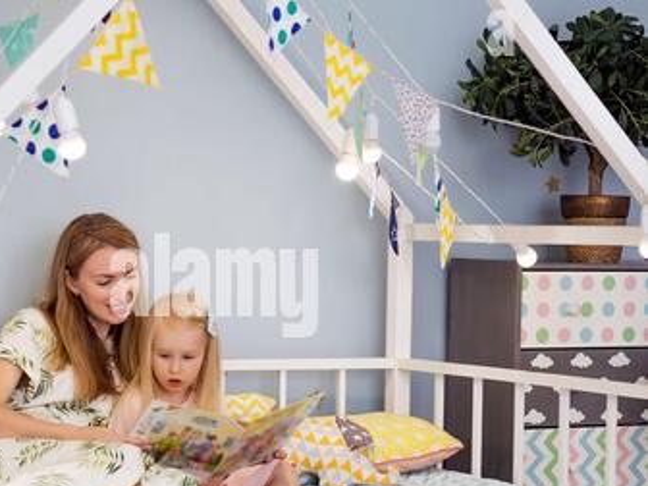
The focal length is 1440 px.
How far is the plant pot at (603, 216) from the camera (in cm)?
317.6
